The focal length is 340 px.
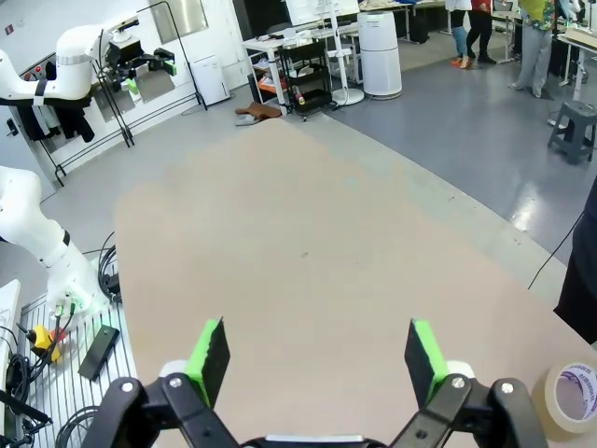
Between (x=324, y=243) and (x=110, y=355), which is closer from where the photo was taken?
(x=324, y=243)

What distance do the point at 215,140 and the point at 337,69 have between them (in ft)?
4.964

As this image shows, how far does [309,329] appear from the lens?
48.3cm

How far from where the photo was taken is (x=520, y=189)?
1830 mm

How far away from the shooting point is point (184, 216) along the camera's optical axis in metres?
0.752

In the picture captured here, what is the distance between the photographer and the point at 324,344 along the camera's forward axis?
0.460 m

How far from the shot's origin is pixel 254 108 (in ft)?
10.588

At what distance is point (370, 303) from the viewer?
1.617 ft

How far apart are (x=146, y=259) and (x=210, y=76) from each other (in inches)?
137.08

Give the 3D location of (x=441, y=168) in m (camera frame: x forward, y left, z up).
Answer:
(2.122, -0.976, 0.444)

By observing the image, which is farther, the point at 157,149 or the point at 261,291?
the point at 157,149

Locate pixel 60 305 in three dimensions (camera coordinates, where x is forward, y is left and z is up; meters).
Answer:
(0.725, 0.651, -0.197)

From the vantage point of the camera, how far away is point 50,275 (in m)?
0.711

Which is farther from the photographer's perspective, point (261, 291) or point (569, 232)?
point (569, 232)

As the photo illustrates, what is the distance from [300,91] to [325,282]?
2.774 m

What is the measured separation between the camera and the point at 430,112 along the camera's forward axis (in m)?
2.741

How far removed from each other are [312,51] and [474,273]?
274.1cm

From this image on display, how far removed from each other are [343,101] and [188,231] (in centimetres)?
272.7

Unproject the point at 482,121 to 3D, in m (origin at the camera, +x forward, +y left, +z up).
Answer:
(2.492, -1.597, 0.971)

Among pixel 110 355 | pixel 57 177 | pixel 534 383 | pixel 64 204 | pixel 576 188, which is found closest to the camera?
pixel 534 383

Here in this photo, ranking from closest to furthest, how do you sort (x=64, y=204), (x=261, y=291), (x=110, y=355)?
(x=261, y=291) → (x=110, y=355) → (x=64, y=204)

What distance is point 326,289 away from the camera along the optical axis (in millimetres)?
528

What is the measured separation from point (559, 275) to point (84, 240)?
322.6 cm
